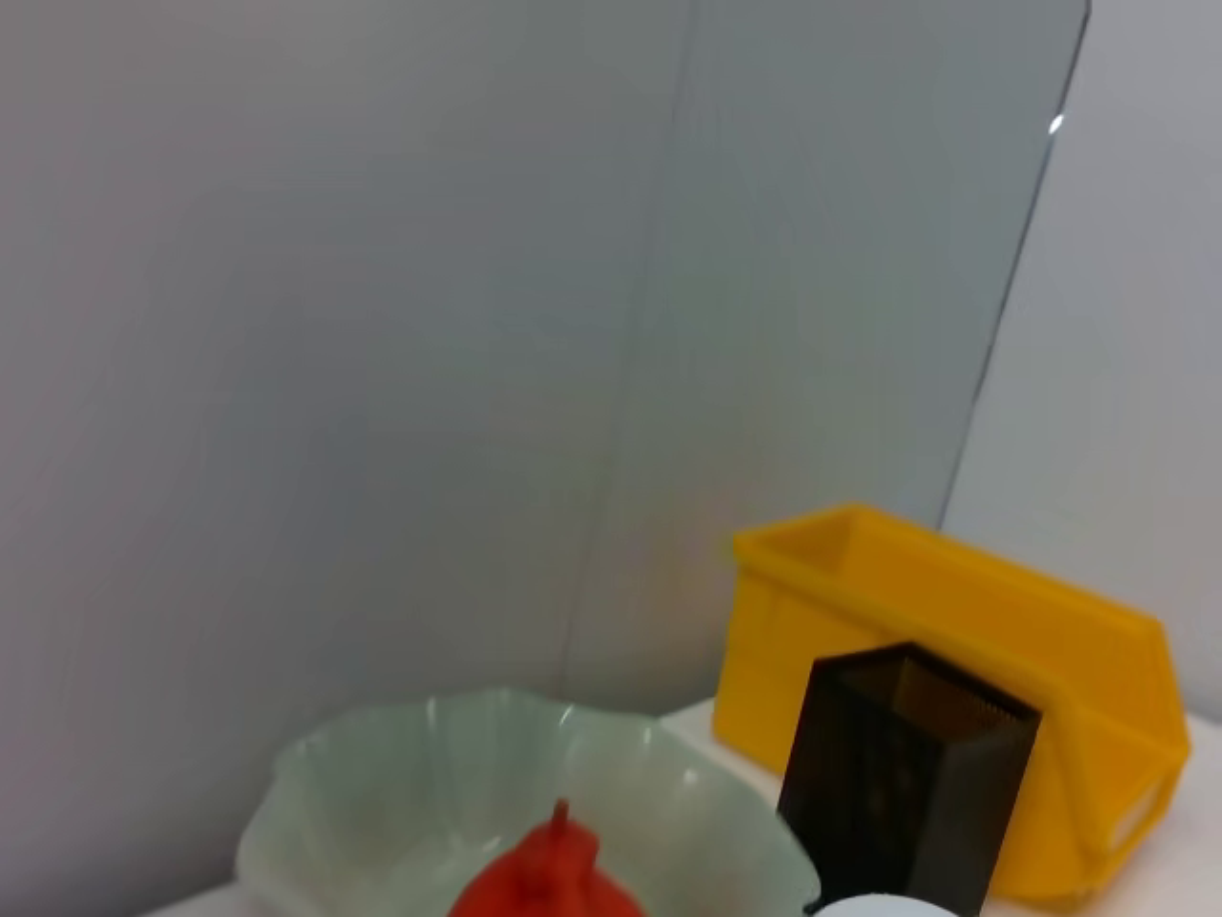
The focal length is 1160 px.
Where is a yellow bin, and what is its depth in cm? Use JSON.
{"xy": [955, 612], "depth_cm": 66.5}
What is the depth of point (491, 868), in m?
0.424
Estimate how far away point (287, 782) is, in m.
0.441
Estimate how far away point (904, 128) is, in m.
0.707
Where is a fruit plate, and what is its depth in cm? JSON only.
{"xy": [382, 784], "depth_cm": 48.5}
